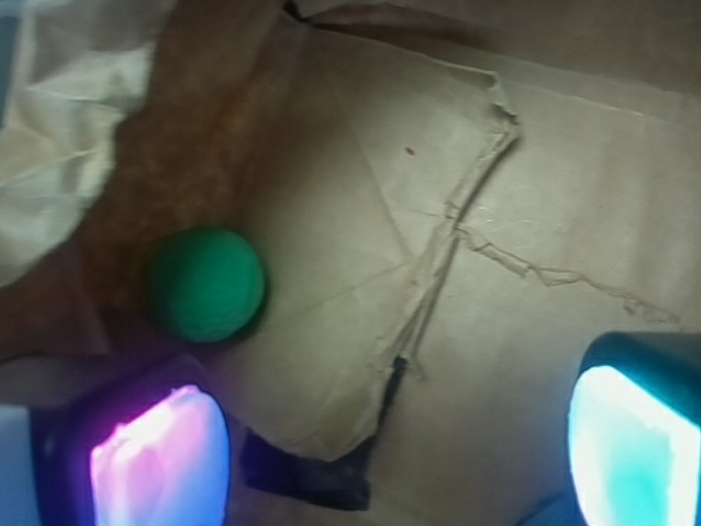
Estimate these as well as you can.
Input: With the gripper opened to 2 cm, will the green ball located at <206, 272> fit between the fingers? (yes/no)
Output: no
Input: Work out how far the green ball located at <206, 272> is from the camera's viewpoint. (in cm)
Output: The estimated depth of the green ball located at <206, 272> from the camera is 15.0 cm.
